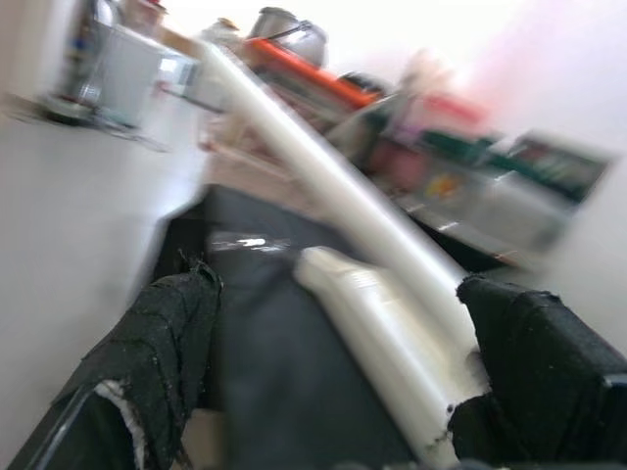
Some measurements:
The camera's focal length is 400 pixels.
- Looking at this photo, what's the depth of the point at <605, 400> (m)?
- 0.060 m.
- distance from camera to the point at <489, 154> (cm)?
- 87.4 cm.
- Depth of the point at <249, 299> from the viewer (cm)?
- 39.5 cm.
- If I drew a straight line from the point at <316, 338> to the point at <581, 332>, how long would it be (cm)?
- 33.0 cm.
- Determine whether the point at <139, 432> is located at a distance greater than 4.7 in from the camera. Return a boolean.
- False
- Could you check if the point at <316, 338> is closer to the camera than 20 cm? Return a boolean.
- False
